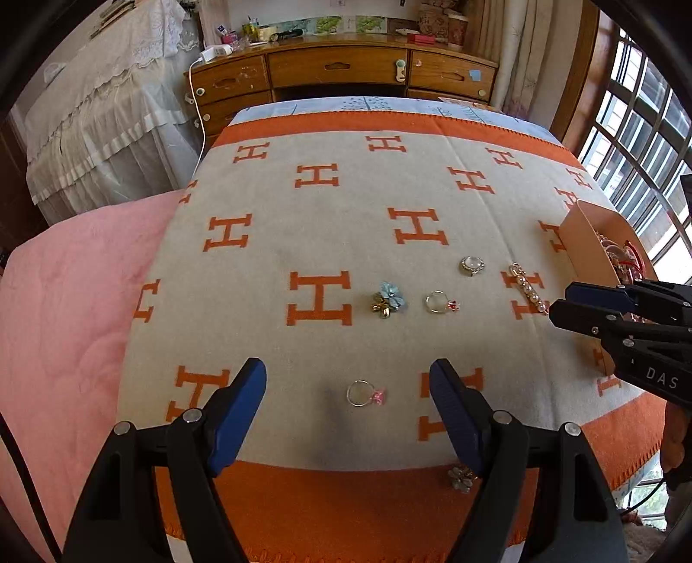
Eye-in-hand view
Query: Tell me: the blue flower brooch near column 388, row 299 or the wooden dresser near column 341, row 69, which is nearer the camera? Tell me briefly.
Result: The blue flower brooch.
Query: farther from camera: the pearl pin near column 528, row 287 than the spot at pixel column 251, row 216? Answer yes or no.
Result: no
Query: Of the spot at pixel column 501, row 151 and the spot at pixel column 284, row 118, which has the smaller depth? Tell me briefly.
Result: The spot at pixel column 501, row 151 is nearer.
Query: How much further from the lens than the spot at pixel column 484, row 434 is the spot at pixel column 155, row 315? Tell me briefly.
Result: It's 122 mm deeper.
